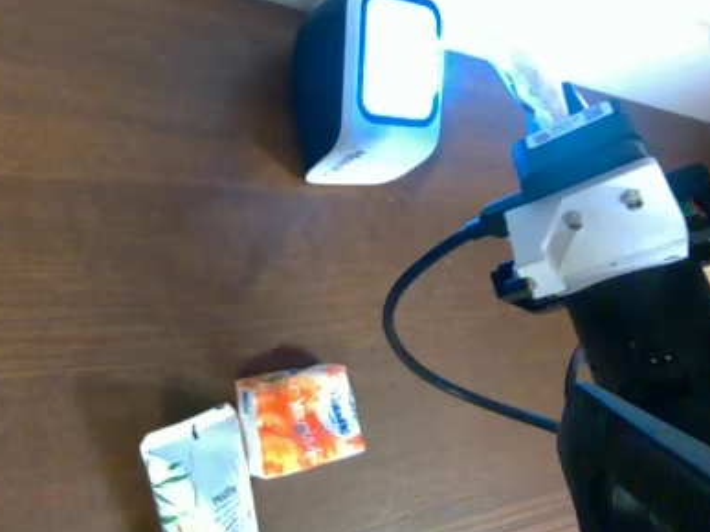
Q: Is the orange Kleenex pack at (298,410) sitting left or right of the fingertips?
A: right
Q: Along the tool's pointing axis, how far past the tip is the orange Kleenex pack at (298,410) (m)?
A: about 0.187 metres
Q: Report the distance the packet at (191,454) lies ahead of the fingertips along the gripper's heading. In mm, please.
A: about 142 millimetres
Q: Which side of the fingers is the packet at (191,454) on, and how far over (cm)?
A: left: 3.8 centimetres
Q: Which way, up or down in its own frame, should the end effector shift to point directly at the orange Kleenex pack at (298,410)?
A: down
